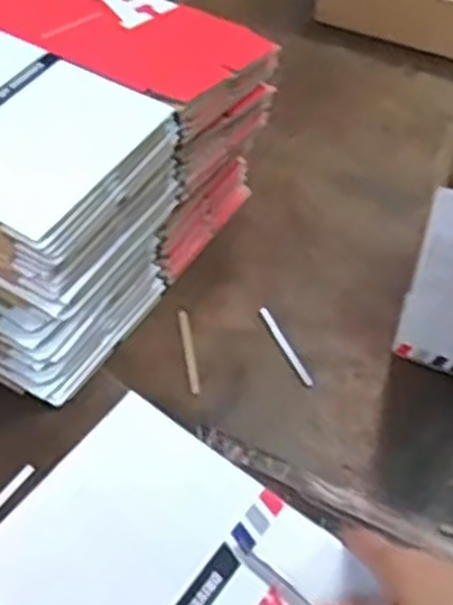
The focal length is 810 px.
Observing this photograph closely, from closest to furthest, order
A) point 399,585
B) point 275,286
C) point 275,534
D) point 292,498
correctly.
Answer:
point 399,585 < point 275,534 < point 292,498 < point 275,286

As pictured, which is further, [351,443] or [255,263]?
[255,263]

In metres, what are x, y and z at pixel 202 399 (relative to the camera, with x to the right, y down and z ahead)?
(-0.021, 0.082, 0.707)

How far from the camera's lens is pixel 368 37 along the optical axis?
110.4cm

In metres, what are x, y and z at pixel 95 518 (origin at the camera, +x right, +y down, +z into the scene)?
(-0.088, 0.144, 0.560)

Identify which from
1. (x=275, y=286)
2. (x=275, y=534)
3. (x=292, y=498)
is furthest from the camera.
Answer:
(x=275, y=286)

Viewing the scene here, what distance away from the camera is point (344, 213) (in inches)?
33.98

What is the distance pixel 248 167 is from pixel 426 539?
1.462ft

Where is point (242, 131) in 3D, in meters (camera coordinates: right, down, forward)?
(0.016, -0.172, 0.797)

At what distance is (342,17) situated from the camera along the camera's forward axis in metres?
1.099

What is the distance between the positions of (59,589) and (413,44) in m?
0.832

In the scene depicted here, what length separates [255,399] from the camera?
2.330 feet

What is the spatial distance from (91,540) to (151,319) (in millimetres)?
251

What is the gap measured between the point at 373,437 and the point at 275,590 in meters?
0.194

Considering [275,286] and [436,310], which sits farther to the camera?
[275,286]

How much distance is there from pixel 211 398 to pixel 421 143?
44.6 centimetres

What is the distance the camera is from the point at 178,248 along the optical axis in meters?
0.794

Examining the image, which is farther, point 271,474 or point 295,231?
point 295,231

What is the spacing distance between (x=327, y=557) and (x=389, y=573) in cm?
5.6

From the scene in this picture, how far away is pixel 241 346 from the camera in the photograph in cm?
74.9

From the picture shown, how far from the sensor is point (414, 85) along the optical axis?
1.028m

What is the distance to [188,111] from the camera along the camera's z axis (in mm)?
662

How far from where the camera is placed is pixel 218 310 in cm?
77.8
